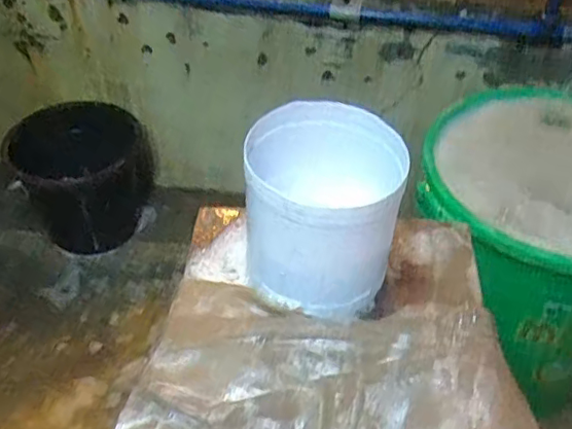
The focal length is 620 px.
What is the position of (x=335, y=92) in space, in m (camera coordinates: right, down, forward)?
(0.114, -0.280, 1.408)

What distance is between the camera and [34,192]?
5.336 feet

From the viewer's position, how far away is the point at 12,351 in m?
1.315

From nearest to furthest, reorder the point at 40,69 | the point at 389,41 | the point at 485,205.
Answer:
the point at 485,205, the point at 389,41, the point at 40,69

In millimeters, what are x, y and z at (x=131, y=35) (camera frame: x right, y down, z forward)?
(-356, -411, 1420)

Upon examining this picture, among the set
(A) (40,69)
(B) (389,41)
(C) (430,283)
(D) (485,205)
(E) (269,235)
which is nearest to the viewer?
(E) (269,235)

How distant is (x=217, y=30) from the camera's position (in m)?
1.355

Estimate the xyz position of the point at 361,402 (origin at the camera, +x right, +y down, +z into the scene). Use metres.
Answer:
(0.068, 0.170, 0.554)

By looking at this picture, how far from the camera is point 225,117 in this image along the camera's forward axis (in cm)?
153.4

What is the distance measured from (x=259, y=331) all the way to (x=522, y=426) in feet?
0.838

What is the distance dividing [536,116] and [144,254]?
96.1 centimetres

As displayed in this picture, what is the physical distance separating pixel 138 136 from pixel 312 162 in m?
1.065

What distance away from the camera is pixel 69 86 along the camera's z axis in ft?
5.074

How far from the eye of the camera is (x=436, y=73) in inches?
52.16

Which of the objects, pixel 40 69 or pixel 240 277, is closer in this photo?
pixel 240 277

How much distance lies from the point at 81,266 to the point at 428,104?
0.898 meters

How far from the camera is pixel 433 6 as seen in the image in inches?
50.19

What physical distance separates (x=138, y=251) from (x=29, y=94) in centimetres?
48.6

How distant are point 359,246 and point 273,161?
0.136 metres

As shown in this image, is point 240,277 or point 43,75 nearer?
point 240,277

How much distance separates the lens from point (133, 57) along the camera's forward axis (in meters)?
1.463

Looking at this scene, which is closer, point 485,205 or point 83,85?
point 485,205

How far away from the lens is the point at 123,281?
58.44 inches
